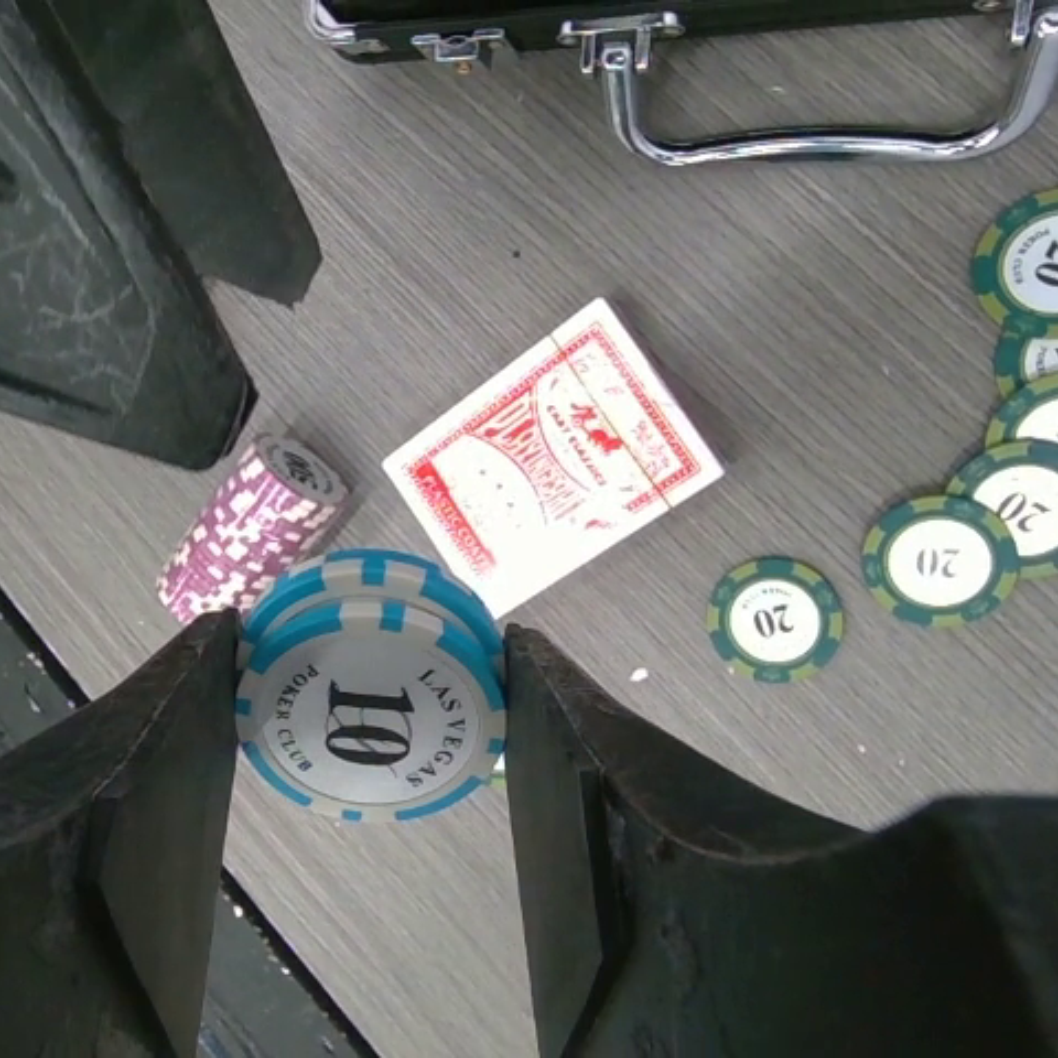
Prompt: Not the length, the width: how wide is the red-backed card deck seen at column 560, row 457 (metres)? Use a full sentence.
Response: The red-backed card deck seen at column 560, row 457 measures 0.088 m across.

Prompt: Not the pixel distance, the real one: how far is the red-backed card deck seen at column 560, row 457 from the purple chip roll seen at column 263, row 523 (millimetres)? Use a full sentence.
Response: From the red-backed card deck seen at column 560, row 457 to the purple chip roll seen at column 263, row 523 it is 101 mm.

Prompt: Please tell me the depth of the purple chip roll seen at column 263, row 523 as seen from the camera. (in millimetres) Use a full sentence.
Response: The purple chip roll seen at column 263, row 523 has a depth from the camera of 323 mm.

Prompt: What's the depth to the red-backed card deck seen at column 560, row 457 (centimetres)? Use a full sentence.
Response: From the lens, the red-backed card deck seen at column 560, row 457 is about 30.0 cm away.

